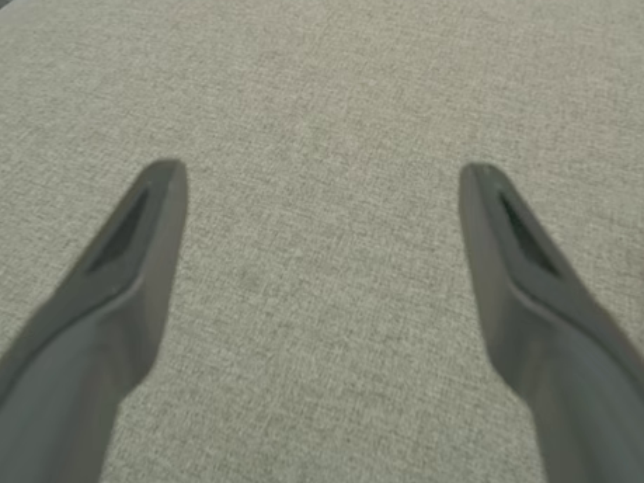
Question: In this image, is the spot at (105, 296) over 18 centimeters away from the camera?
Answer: no

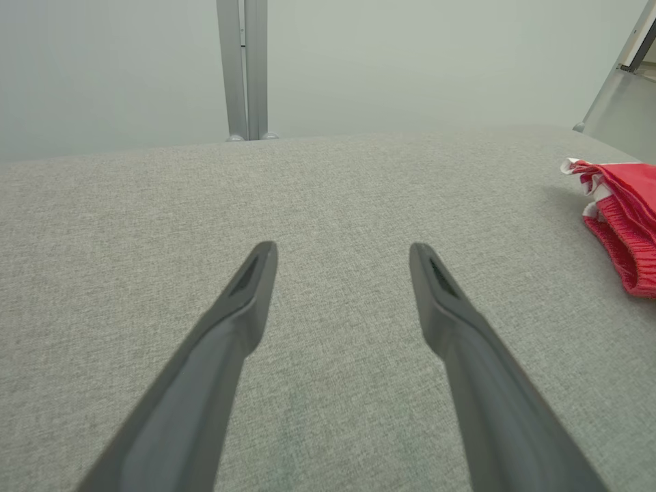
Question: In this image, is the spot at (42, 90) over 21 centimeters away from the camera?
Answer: yes

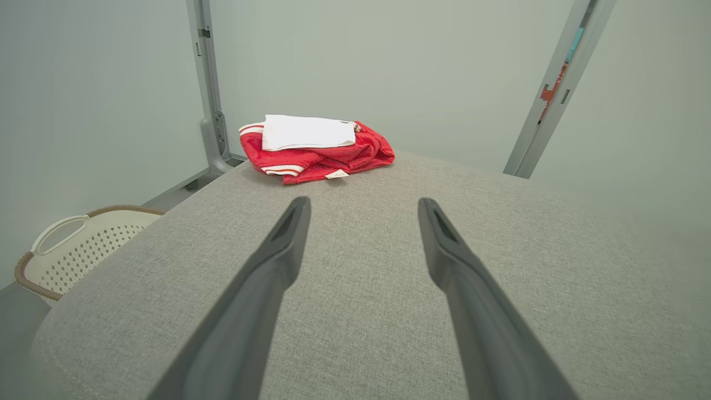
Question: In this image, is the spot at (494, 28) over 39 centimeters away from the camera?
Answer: yes

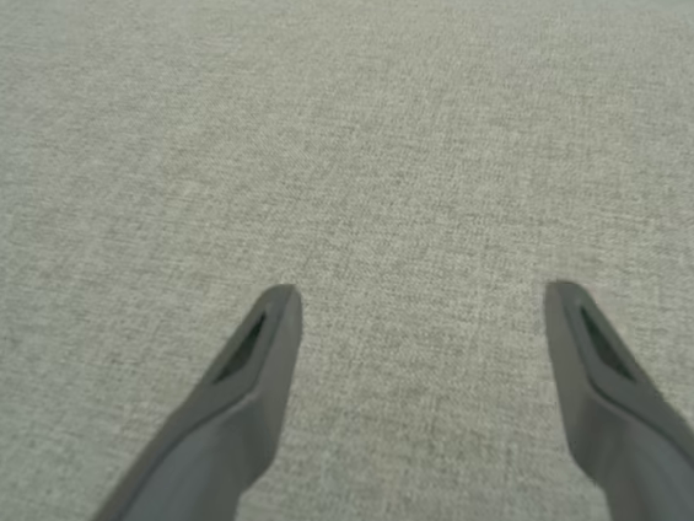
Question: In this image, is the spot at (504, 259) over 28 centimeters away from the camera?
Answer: no

